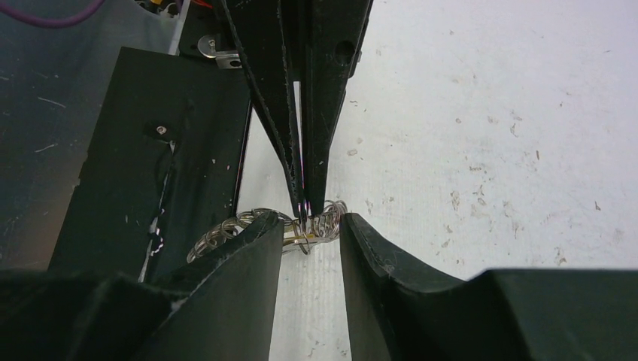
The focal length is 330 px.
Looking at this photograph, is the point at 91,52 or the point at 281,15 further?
the point at 91,52

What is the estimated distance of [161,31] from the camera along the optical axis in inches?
13.66

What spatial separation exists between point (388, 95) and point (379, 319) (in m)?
0.341

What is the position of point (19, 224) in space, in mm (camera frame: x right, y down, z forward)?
(-239, 36, 260)

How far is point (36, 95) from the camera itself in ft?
0.974

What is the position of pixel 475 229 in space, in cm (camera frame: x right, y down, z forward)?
(16.9, 5.2, 34.5)

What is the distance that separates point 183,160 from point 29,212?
0.415 feet

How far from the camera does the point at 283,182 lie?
12.55 inches

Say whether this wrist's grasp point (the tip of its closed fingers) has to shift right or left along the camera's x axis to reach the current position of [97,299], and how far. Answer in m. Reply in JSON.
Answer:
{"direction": "left", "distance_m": 0.019}

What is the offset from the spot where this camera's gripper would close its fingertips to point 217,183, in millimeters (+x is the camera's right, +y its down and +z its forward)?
(-89, -15, 156)

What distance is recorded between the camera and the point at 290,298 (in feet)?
0.934

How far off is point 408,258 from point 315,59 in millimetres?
81

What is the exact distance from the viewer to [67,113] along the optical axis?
0.976 ft

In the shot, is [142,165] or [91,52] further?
[91,52]

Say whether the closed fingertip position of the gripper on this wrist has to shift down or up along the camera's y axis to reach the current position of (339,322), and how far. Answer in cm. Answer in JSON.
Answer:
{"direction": "down", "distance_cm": 10.7}

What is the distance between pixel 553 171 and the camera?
0.394 meters

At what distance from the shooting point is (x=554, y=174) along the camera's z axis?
393mm

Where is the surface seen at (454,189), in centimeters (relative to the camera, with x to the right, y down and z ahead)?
(15.1, 1.1, 35.6)

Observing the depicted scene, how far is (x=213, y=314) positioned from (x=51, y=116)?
1.090ft

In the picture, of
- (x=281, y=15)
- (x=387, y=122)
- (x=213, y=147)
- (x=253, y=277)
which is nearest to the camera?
(x=253, y=277)

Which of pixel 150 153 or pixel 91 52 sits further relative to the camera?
pixel 91 52

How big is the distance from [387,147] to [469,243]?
0.131 meters

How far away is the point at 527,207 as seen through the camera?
369 mm

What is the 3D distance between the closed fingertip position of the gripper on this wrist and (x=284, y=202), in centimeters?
16.5

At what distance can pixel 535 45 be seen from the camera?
46.6 cm

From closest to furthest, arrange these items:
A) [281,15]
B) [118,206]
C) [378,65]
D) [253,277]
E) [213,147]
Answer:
[253,277] < [281,15] < [118,206] < [213,147] < [378,65]

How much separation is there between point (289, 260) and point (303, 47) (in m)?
0.210
